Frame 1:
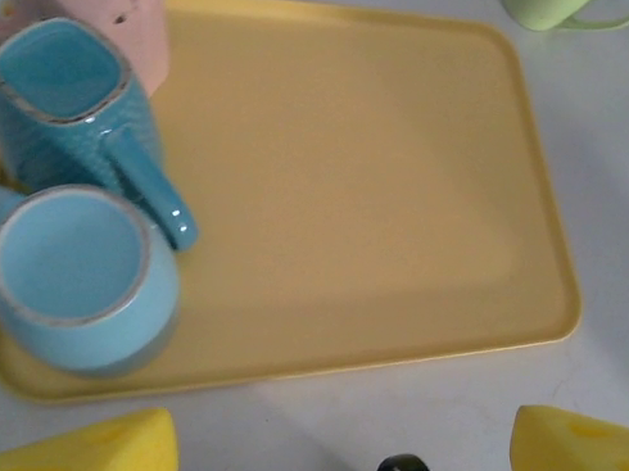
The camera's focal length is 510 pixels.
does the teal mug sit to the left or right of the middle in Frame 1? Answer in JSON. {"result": "left"}
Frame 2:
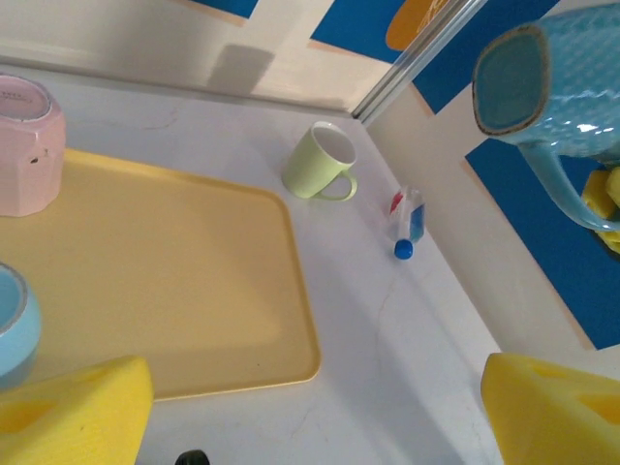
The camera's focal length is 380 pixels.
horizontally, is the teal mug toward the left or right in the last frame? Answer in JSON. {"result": "right"}
